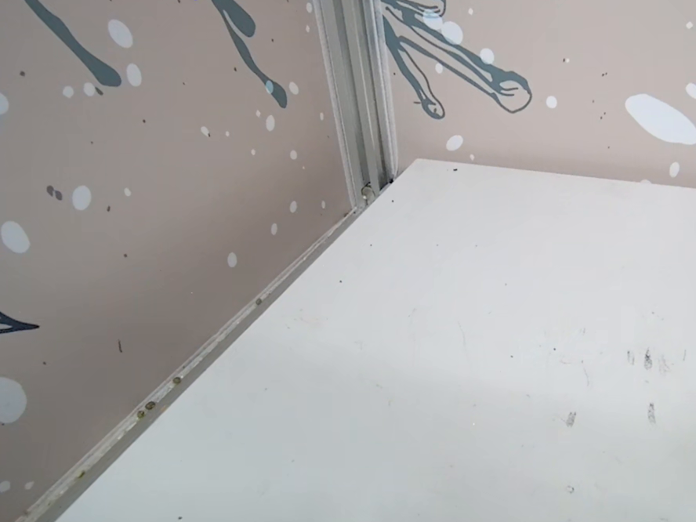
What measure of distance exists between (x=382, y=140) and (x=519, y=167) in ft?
0.456

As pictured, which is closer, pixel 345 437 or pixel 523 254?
pixel 345 437

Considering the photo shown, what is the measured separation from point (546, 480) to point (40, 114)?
30.0 centimetres

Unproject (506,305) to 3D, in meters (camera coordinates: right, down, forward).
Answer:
(0.100, 0.026, 0.318)

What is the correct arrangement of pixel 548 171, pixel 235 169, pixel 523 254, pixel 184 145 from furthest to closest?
pixel 548 171, pixel 235 169, pixel 184 145, pixel 523 254

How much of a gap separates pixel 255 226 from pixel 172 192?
3.15 inches

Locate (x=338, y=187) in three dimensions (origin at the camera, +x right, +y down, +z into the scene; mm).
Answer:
(-3, -66, 544)

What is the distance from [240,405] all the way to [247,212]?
184 mm

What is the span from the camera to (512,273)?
344 mm

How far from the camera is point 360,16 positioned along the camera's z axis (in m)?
0.489

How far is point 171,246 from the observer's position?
390 mm

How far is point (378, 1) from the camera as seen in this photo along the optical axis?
1.613 ft

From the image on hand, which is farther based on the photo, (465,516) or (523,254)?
(523,254)

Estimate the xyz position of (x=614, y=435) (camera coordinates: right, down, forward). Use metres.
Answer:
(0.124, 0.076, 0.222)

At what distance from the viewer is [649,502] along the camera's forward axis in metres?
0.191

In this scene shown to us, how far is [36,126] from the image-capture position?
31.7cm

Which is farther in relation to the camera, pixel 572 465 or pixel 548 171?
pixel 548 171

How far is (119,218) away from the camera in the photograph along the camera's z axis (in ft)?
1.176

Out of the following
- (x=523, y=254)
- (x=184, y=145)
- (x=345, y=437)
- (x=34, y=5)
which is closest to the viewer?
(x=345, y=437)

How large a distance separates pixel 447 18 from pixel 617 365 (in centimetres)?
32.9

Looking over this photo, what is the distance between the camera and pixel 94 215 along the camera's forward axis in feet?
1.135

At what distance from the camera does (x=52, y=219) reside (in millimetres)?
329

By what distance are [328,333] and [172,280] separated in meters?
0.125
